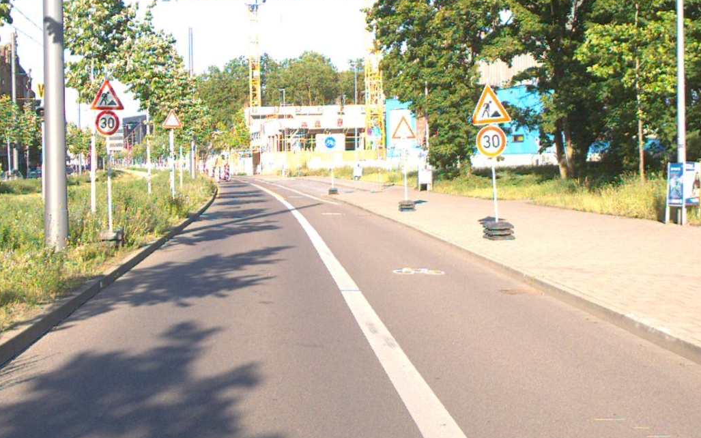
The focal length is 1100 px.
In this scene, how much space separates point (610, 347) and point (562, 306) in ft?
9.49

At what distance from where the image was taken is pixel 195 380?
8055mm

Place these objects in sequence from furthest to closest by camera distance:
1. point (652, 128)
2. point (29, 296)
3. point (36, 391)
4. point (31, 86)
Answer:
point (652, 128) → point (31, 86) → point (29, 296) → point (36, 391)

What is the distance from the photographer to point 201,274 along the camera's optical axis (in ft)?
51.7

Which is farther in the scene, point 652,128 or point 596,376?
point 652,128

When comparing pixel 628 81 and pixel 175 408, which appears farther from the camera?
pixel 628 81

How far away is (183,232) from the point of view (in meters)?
25.5

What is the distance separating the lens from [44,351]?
9206mm

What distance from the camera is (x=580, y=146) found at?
4940cm

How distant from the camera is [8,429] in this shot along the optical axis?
648 centimetres

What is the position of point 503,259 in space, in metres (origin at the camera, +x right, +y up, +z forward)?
(2.35, -0.60, 17.20)

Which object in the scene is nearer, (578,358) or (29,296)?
(578,358)

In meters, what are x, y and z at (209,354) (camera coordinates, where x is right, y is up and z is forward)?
(-1.16, -1.06, 9.08)

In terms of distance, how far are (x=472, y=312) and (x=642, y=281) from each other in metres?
2.80

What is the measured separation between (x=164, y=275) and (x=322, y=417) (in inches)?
354

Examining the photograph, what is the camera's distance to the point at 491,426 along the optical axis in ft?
22.4

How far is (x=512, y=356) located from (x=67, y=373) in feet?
11.8

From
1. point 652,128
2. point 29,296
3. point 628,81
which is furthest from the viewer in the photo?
point 652,128

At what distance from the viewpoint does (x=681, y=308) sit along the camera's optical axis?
1131 centimetres

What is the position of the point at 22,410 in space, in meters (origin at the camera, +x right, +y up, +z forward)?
(-2.10, -1.17, 7.03)

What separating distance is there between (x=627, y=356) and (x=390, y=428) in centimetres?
344

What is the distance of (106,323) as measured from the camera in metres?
10.8

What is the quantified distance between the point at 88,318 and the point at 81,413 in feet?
14.3
